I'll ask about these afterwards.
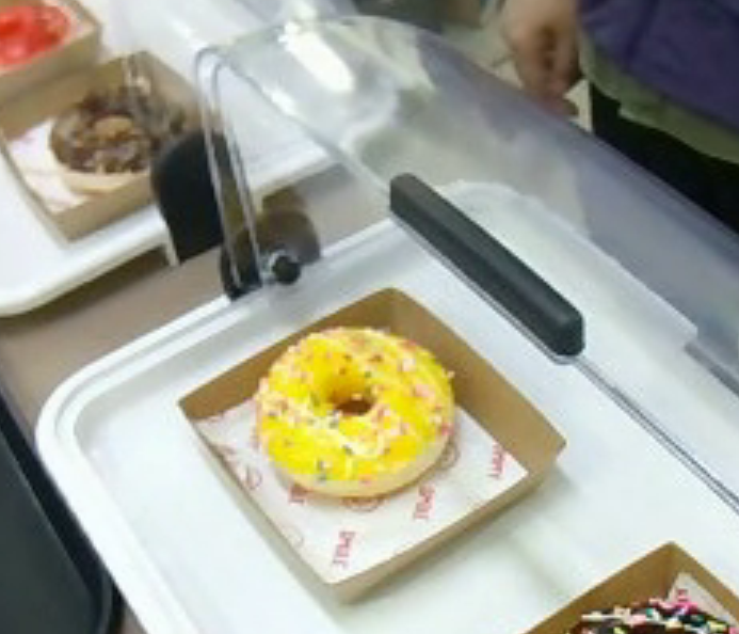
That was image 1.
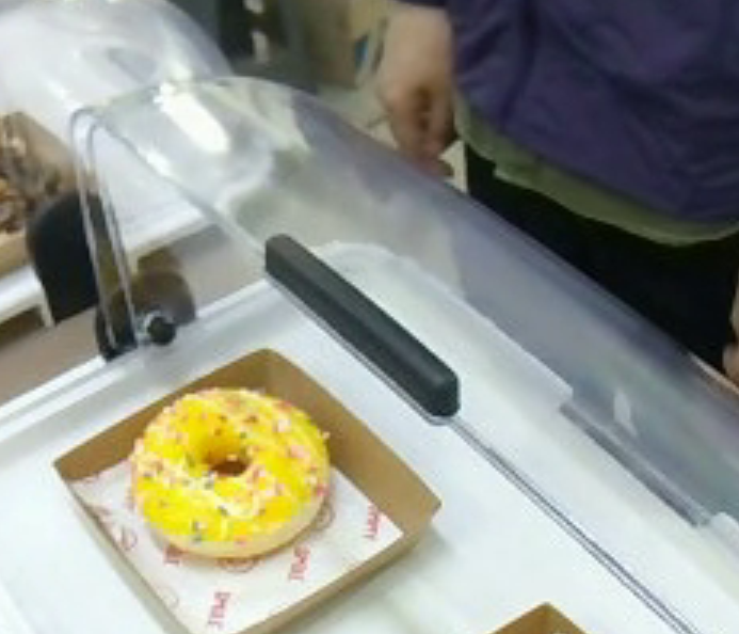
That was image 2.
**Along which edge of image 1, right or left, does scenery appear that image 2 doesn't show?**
Left.

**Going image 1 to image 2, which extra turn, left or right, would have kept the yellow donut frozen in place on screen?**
Left.

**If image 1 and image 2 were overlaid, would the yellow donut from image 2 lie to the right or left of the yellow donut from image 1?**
Left.

